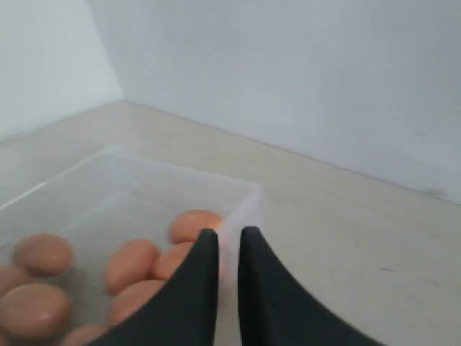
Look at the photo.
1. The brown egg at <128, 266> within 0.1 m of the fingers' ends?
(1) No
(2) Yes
(1) No
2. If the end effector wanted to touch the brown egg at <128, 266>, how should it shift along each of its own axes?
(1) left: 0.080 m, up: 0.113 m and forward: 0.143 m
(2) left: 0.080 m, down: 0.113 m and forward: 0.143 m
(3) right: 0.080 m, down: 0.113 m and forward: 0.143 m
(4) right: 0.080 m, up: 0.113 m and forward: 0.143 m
(2) left: 0.080 m, down: 0.113 m and forward: 0.143 m
